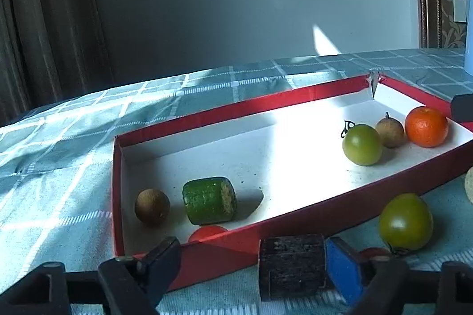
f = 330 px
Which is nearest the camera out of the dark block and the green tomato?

the dark block

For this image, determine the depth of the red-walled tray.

36.1 cm

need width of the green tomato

3.7 cm

